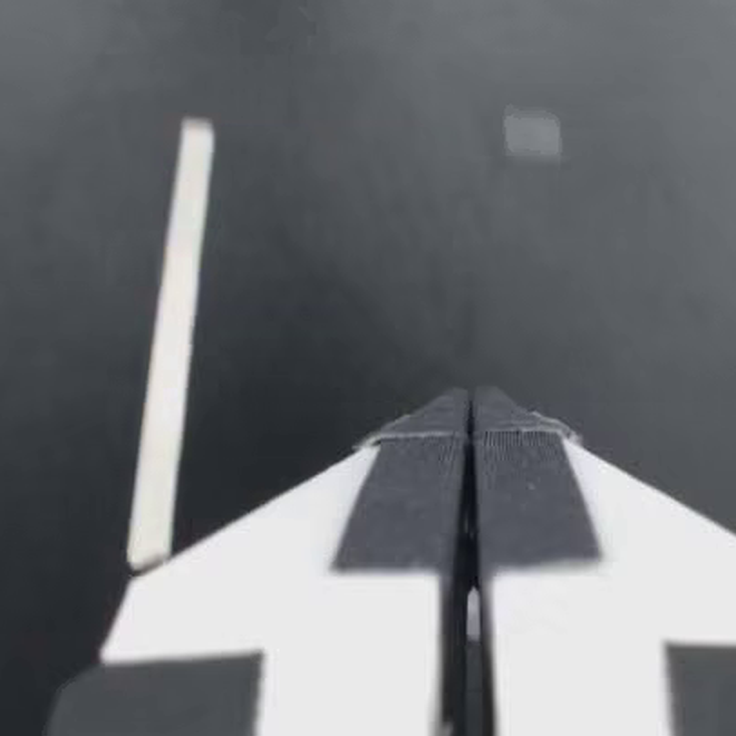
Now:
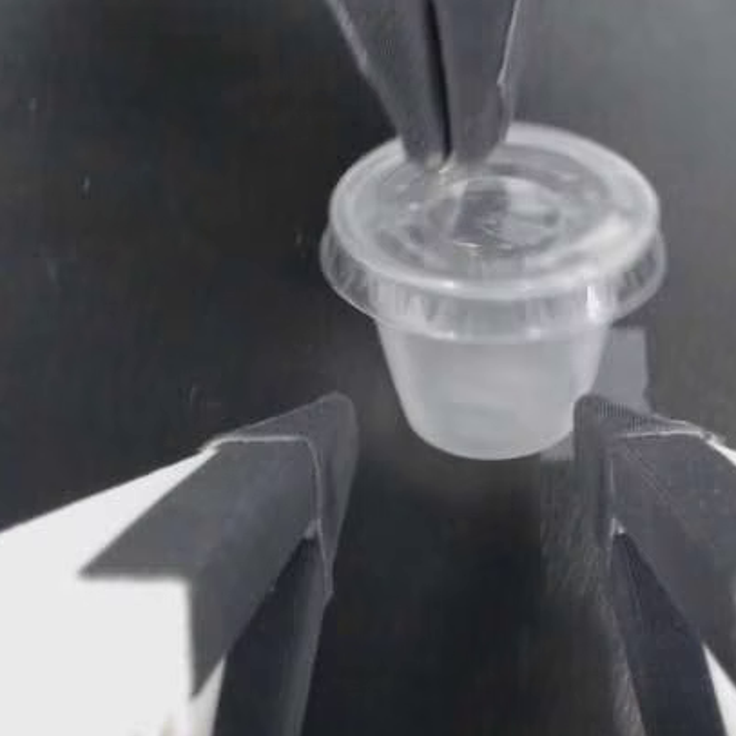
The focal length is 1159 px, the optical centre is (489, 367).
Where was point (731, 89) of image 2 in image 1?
[659, 427]
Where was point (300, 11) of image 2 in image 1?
[397, 383]
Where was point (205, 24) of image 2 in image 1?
[341, 391]
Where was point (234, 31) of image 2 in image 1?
[358, 396]
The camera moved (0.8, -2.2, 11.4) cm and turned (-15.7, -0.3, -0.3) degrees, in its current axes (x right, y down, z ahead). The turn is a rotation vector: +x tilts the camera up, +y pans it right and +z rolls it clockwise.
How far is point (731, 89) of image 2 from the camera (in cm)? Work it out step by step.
In image 1: (659, 427)
Lens distortion: small
Without the rotation = (659, 427) rotated by (15.7, 0.3, 0.3) degrees = (670, 106)
Disparity in x = 670 - 731 = -61 px
Pixels from centre = 670 - 489 = 181 px
Depth = (focal length * move right - pixels from centre * move ahead) / disparity = (1159 * 0.8 - 181 * 11.4) / (-61) = (927.2 - 2063.4) / (-61) = -1136.2 / (-61) = 18.6 cm
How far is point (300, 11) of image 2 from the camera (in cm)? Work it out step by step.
In image 1: (397, 383)
Lens distortion: small
Without the rotation = (397, 383) rotated by (15.7, 0.3, 0.3) degrees = (401, 58)
Disparity in x = 401 - 300 = 101 px
Pixels from centre = 401 - 489 = -88 px
Depth = (focal length * move right - pixels from centre * move ahead) / disparity = (1159 * 0.8 - (-88) * 11.4) / 101 = (927.2 - (-1003.2)) / 101 = 1930.4 / 101 = 19.1 cm
